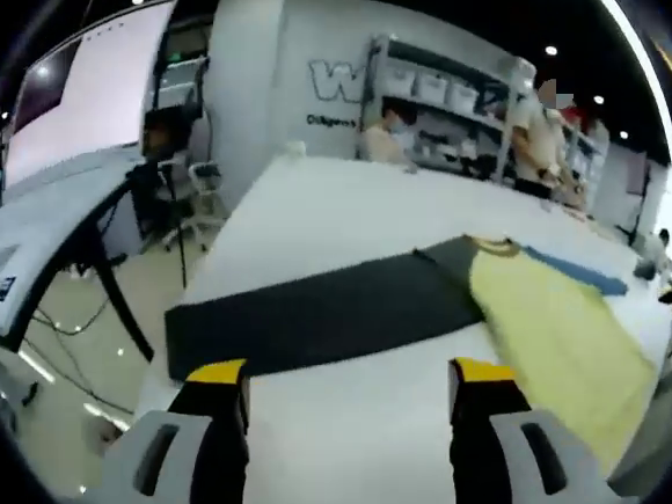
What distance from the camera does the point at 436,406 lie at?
0.149m

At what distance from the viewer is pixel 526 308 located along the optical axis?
24.4cm

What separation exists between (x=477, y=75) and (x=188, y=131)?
2948mm

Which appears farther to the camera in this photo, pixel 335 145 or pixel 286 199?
pixel 335 145

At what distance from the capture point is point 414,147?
93.02 inches

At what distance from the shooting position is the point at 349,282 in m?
0.280

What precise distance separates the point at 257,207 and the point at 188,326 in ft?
1.001

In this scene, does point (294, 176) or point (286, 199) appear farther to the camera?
point (294, 176)

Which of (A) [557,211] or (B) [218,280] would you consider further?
(A) [557,211]

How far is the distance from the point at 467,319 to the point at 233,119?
8.186ft

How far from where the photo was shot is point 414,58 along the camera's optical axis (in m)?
1.902

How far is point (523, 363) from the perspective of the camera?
0.568 ft

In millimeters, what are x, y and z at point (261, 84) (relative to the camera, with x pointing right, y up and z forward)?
(-738, 1608, 1884)

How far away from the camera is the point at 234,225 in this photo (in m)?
0.385

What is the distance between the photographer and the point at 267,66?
1.804 meters

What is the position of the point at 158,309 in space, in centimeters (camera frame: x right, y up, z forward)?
(-103.2, -32.6, 112.0)

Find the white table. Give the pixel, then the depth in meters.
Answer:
[320, 209], 0.471 meters

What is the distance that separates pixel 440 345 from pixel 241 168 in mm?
2482

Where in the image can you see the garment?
(564, 337)
